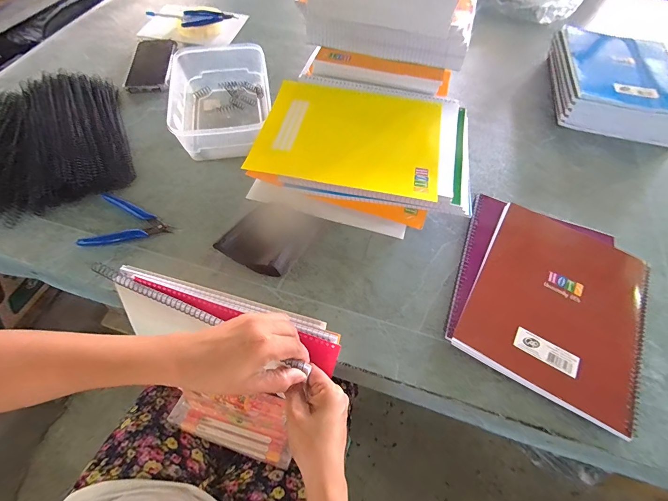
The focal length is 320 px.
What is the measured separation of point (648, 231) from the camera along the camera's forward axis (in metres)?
0.51

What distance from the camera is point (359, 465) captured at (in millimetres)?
1038

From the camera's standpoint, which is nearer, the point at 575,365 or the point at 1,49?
the point at 575,365

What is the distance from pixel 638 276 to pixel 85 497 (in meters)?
0.78

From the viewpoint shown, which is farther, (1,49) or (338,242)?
(1,49)

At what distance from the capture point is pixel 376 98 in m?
0.51

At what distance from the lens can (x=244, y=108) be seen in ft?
1.99

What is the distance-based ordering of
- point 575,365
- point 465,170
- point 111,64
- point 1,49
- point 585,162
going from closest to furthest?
1. point 575,365
2. point 465,170
3. point 585,162
4. point 111,64
5. point 1,49

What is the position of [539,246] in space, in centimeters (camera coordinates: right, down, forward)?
(29.0, -0.5, 45.7)

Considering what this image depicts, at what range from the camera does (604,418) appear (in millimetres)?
344

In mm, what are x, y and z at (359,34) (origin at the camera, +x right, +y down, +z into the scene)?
(39, -328, 492)

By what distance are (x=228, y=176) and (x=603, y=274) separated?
1.841 feet

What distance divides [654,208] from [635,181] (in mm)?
55

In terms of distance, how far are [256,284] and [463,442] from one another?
0.98m

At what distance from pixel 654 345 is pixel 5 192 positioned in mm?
917

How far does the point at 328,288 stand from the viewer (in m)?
0.43

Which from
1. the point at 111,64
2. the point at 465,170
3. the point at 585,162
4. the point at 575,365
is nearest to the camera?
the point at 575,365

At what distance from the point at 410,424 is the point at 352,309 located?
853mm

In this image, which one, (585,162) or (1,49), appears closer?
(585,162)

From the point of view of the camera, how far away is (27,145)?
0.53 metres

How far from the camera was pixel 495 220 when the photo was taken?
1.597ft

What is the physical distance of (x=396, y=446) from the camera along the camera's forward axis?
1.05 m

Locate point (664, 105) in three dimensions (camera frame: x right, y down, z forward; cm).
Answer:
(59.0, -25.9, 57.9)
